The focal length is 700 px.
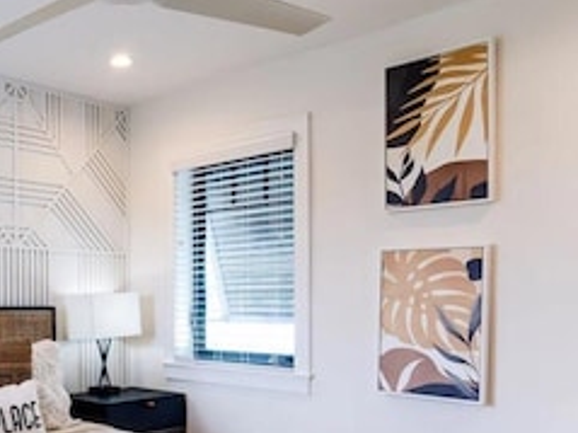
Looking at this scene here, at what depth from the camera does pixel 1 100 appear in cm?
401

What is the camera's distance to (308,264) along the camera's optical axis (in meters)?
3.94

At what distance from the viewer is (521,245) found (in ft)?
11.1

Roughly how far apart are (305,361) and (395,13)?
5.82 feet

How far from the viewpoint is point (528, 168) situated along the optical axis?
3414 mm

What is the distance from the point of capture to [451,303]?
137 inches

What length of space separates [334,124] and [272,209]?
0.58m

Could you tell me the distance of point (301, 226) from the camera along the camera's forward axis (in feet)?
13.1

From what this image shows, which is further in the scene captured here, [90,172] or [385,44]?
[90,172]

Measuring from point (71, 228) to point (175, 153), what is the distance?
0.83 metres

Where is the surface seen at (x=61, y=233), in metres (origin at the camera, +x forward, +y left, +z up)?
(4.29, 1.44, -0.09)

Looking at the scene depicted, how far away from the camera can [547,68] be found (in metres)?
3.42

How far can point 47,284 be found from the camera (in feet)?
13.7

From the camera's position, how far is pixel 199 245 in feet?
14.8

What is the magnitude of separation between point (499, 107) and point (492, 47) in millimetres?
263

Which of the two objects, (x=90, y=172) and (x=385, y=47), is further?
(x=90, y=172)

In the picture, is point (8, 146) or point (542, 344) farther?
point (8, 146)

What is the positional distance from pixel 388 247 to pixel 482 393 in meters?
0.81

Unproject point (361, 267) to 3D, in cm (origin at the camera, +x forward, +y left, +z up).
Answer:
(377, -34, -27)

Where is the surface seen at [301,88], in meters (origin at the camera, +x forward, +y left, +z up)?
(4.10, -0.03, 0.68)

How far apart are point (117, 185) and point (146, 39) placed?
1.31 m
